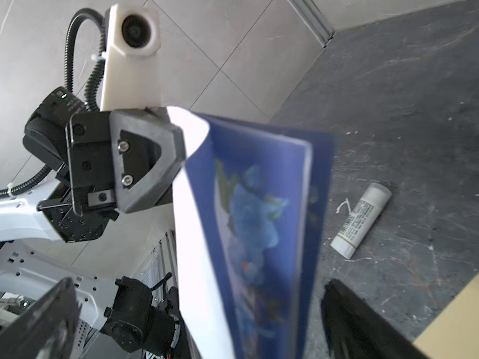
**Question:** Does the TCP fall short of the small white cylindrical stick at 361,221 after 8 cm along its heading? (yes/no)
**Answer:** yes

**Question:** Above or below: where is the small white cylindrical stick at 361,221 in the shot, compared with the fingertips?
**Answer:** above

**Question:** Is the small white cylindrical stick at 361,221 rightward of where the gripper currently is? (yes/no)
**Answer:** yes

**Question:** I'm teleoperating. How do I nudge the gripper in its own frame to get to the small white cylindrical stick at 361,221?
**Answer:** right: 20.4 cm; down: 14.1 cm; forward: 18.4 cm

